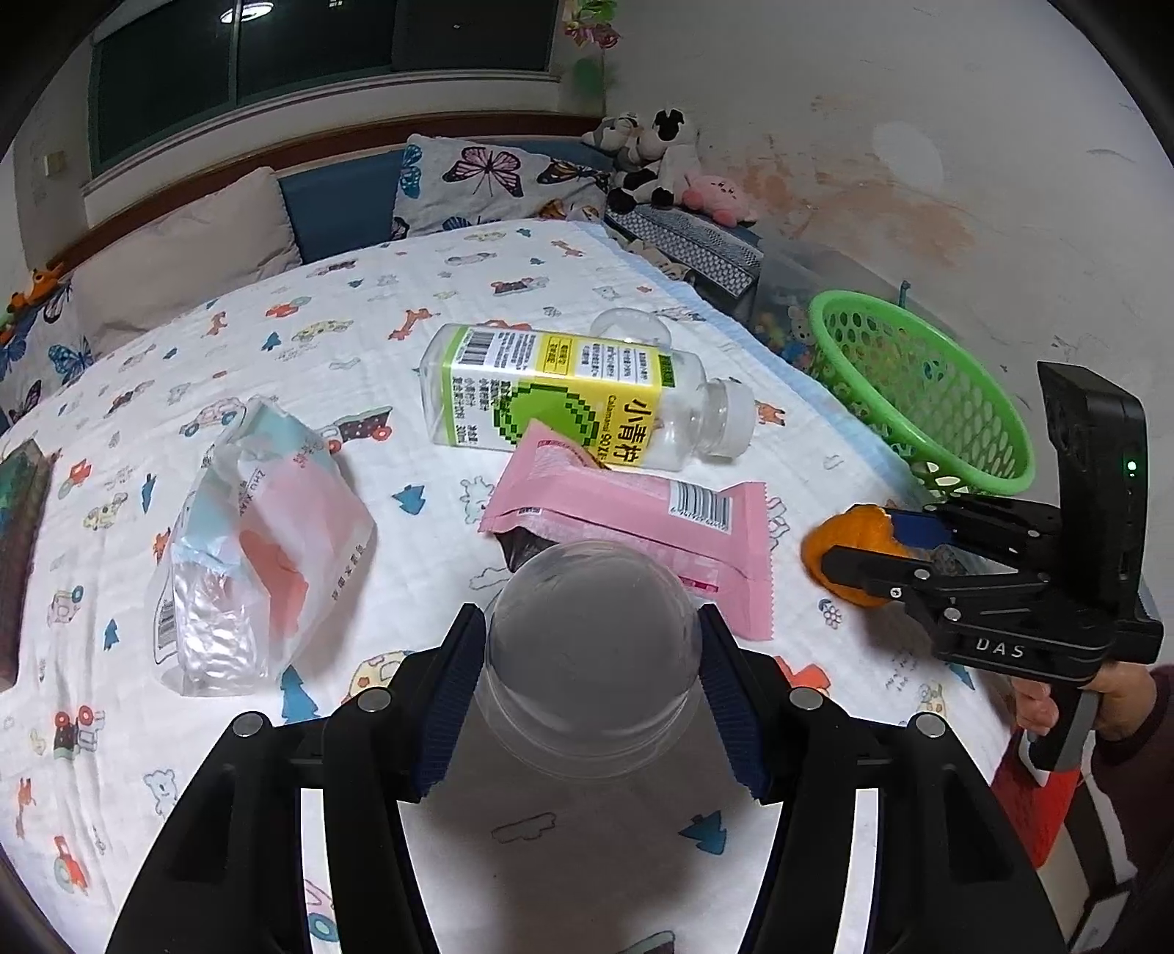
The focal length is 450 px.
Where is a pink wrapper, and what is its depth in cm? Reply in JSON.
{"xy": [706, 534], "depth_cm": 17.5}
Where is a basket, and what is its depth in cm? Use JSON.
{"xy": [935, 405], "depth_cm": 40.4}
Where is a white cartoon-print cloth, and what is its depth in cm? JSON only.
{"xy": [523, 859], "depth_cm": 11.4}
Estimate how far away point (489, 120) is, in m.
1.07
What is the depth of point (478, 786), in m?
0.13
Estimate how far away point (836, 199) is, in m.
0.80
